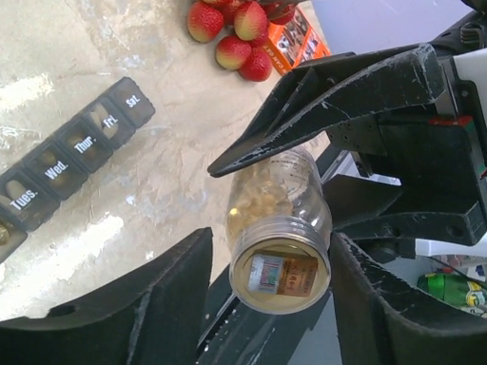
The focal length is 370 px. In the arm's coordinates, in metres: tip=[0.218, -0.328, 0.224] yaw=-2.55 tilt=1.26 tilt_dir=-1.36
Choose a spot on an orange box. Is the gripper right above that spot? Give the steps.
Orange box: pixel (294, 44)
Going straight down, the gripper lands at: (270, 237)
Gap right in the image ≈ 0.242 m
Gap up in the image ≈ 0.288 m
Image right, in the arm's axes = (cos(yaw), sin(yaw)) = (cos(-2.55), sin(-2.55)) = (-0.830, -0.558)
Image up, in the arm's axes = (-sin(yaw), cos(yaw)) = (0.558, -0.830)
Move = gap right × image right + gap up × image up = 0.242 × (-0.830, -0.558) + 0.288 × (0.558, -0.830) = (-0.040, -0.374) m
New position = tip + move = (0.218, -0.328) + (-0.040, -0.374) = (0.178, -0.702) m
Distance to move = √((-0.040)² + (-0.374)²) = 0.376 m
Lined up (within 0.02 m)? 0.376 ≥ 0.02, so no
